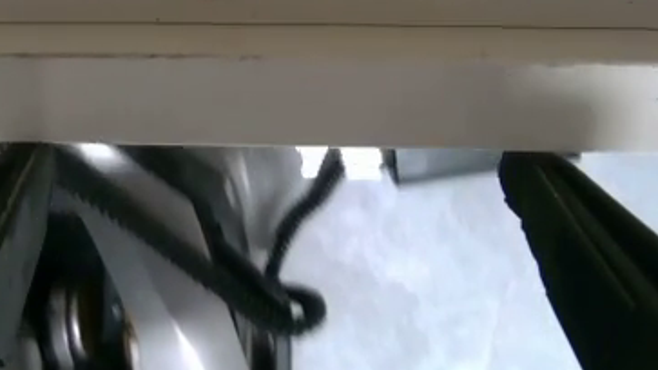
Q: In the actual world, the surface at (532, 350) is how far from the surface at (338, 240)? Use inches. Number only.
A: 13.0
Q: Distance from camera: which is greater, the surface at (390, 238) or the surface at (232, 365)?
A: surface at (390, 238)
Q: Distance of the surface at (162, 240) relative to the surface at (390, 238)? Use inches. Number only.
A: 15.4
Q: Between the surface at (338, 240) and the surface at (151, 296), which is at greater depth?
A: surface at (338, 240)
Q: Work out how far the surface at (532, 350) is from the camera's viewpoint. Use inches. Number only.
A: 35.0
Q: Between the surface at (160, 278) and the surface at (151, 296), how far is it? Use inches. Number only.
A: 0.8
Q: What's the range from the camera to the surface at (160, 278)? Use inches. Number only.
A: 19.1
